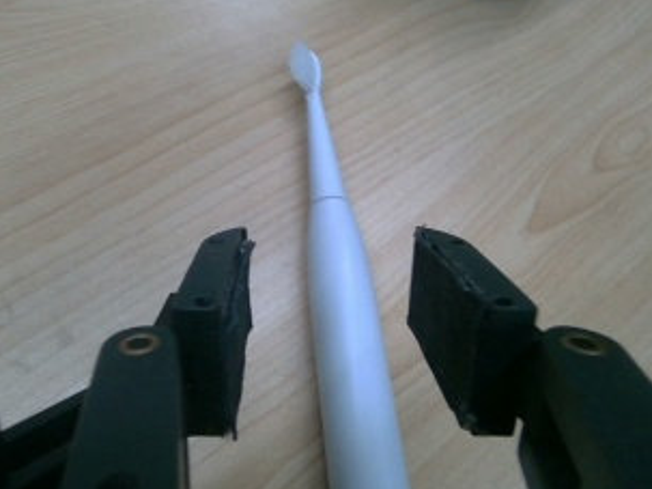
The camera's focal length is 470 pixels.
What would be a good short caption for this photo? White toothbrush on a wood-grain surface
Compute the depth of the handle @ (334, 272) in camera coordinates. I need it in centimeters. roughly 17.3 centimeters
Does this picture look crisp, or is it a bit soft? It looks a bit soft and grainy, with little fine detail.
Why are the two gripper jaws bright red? They're actually black, not red.
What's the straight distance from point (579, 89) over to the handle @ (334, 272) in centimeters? roughly 18.6 centimeters
